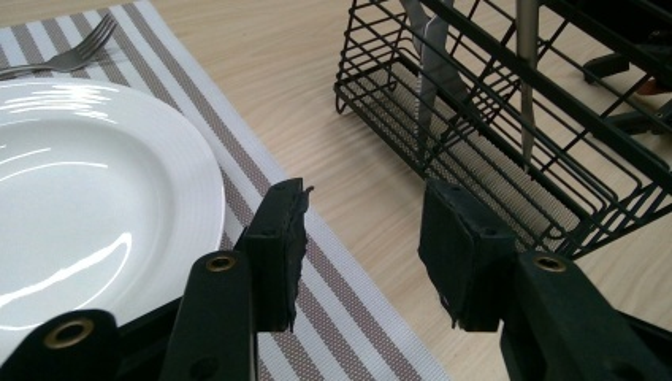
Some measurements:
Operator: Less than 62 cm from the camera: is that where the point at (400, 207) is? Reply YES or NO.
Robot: YES
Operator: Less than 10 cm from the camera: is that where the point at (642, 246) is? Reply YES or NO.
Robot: NO
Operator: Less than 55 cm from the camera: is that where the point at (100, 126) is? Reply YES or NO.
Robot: YES
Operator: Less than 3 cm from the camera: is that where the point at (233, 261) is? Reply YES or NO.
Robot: NO
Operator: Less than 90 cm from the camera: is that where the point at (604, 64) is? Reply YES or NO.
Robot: YES
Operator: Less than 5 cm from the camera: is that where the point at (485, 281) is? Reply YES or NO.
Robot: NO
